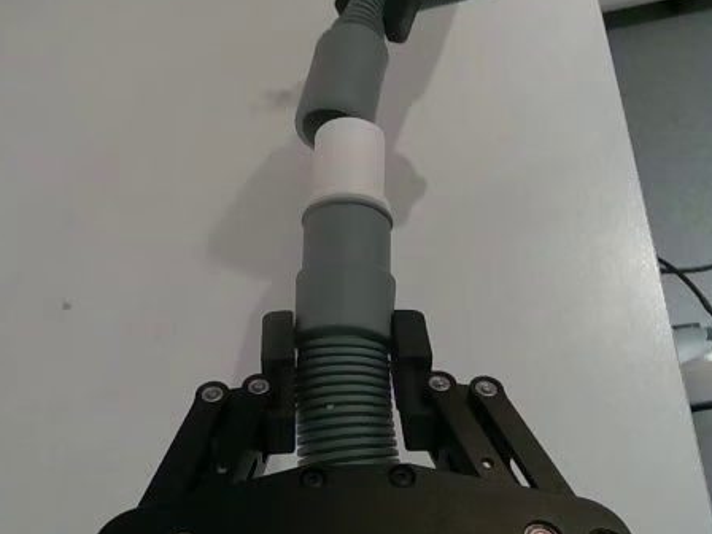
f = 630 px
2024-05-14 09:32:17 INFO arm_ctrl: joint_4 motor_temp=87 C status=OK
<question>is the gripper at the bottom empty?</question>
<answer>No, it's holding something</answer>
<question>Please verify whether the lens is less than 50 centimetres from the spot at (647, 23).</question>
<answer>No.</answer>
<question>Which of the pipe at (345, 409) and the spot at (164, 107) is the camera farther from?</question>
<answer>The spot at (164, 107).</answer>
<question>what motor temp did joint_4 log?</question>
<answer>Joint_4 logged a motor temp of 87 C.</answer>
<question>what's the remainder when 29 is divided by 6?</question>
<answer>The remainder is 5.</answer>
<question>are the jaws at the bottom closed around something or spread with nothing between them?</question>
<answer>Closed around a ribbed hose</answer>
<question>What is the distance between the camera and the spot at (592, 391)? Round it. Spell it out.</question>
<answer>Twenty-nine centimetres.</answer>
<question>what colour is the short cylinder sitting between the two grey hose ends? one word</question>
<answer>White</answer>
